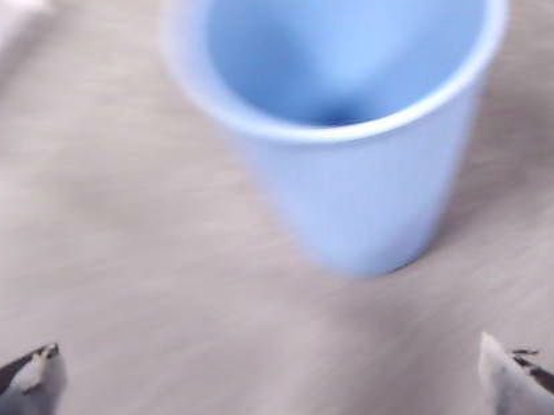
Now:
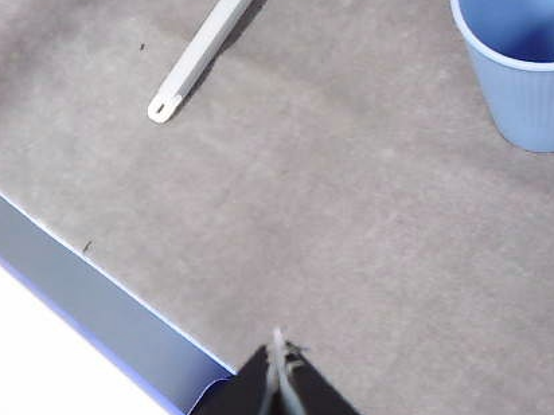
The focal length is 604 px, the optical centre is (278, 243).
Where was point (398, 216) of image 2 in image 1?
[172, 379]
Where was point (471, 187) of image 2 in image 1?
[273, 328]
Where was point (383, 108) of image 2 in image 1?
[153, 221]
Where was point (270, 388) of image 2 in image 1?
on the gripper
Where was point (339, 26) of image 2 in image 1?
[98, 118]
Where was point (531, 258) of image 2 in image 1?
out of view
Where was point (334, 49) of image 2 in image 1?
[89, 146]
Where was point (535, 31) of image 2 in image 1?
[338, 116]
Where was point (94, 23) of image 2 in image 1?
out of view
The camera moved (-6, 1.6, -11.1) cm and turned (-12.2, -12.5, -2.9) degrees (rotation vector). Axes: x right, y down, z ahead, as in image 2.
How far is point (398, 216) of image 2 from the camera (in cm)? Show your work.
In image 1: (172, 379)
Lens distortion: small
Corrected for the turn = (172, 379) rotated by (12.2, 12.5, 2.9) degrees = (303, 245)
Disparity in x = 303 - 398 = -95 px
Pixels from centre = 303 - 278 = 25 px
Depth = (focal length × move right - pixels from centre × move ahead) / disparity = (604 × (-6) - 25 × (-11.1)) / (-95) = (-3624 - (-277.5)) / (-95) = -3346.5 / (-95) = 35.2 cm
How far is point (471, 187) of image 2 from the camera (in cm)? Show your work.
In image 1: (273, 328)
Lens distortion: small
Corrected for the turn = (273, 328) rotated by (12.2, 12.5, 2.9) degrees = (406, 202)
Disparity in x = 406 - 471 = -65 px
Pixels from centre = 406 - 278 = 128 px
Depth = (focal length × move right - pixels from centre × move ahead) / disparity = (604 × (-6) - 128 × (-11.1)) / (-65) = (-3624 - (-1420.8)) / (-65) = -2203.2 / (-65) = 33.9 cm
